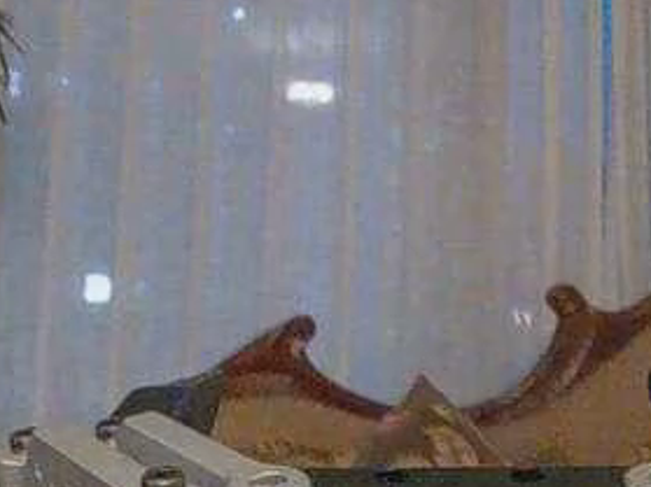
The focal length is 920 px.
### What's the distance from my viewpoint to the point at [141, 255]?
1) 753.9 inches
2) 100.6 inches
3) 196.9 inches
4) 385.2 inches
2

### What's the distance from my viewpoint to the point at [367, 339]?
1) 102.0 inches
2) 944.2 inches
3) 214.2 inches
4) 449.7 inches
1

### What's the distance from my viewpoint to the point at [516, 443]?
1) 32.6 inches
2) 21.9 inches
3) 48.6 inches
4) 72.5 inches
4

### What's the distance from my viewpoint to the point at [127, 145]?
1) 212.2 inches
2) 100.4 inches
2

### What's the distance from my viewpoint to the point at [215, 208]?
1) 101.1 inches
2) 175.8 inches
1

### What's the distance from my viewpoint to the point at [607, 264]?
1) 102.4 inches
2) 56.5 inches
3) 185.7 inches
1

